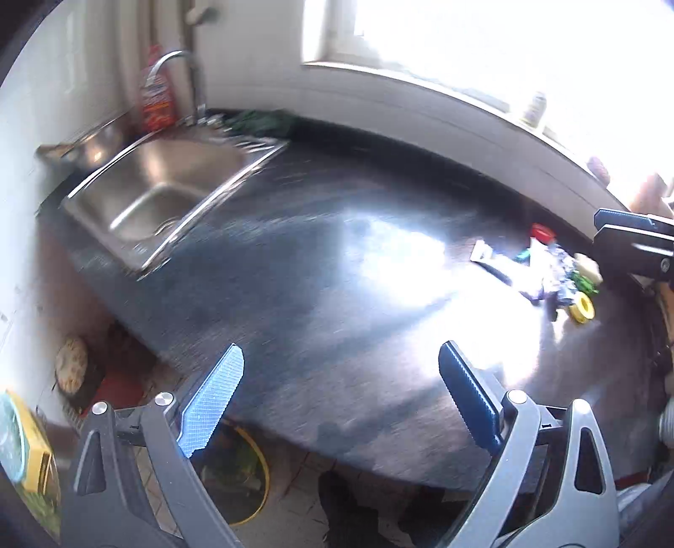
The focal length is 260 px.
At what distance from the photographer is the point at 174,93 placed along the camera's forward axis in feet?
1.674

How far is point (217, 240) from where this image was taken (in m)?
0.318

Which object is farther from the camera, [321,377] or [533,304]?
[533,304]

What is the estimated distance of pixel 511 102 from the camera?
351mm

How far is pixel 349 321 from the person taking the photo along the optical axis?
0.269m

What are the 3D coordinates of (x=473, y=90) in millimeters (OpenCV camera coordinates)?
(287, -386, 388)

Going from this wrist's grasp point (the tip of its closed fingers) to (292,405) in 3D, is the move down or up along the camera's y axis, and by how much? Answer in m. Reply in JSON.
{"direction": "down", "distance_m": 0.084}

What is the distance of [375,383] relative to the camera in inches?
9.07

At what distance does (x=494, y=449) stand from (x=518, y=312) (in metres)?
0.317

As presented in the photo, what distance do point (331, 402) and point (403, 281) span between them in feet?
0.541

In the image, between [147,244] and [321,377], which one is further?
[147,244]

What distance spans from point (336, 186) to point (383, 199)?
0.259 feet

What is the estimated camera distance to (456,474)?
17.3 cm

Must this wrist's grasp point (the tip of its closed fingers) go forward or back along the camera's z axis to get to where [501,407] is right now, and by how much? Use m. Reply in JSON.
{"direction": "back", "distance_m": 0.067}

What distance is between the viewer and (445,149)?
0.449 meters

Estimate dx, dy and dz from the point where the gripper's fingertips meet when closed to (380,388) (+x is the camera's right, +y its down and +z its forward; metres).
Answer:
(0.041, 0.074, 0.097)

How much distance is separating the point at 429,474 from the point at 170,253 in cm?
39.5

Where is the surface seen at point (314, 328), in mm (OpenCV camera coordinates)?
(-24, 56, 259)

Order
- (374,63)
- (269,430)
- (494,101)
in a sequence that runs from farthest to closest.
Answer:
(374,63) > (494,101) > (269,430)

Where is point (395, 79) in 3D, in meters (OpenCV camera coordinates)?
(0.110, -0.369, 0.382)

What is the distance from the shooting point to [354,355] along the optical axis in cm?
24.6

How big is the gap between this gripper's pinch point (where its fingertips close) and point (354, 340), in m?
0.131

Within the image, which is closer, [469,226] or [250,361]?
[250,361]

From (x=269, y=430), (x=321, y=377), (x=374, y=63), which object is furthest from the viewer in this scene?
(x=374, y=63)

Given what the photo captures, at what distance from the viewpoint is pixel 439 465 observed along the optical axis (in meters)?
0.180

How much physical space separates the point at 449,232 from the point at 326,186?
0.211m

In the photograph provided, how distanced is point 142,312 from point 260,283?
15.3 centimetres
